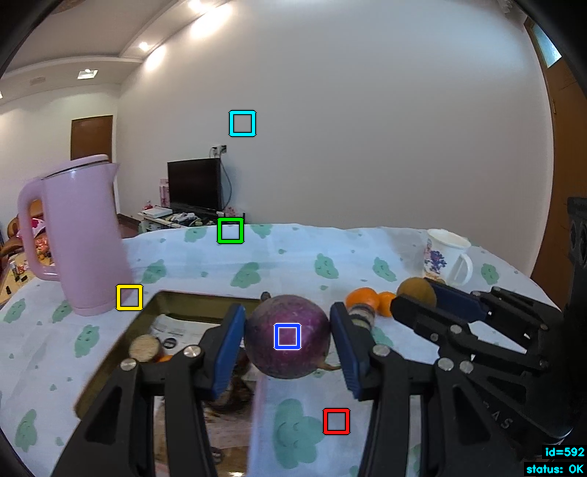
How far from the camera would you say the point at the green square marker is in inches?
16.8

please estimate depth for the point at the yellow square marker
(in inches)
11.5

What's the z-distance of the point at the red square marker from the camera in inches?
6.0

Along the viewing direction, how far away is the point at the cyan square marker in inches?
60.7

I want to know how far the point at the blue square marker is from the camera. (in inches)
3.9

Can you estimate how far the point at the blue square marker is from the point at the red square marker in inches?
5.1

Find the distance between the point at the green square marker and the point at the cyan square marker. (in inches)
58.8

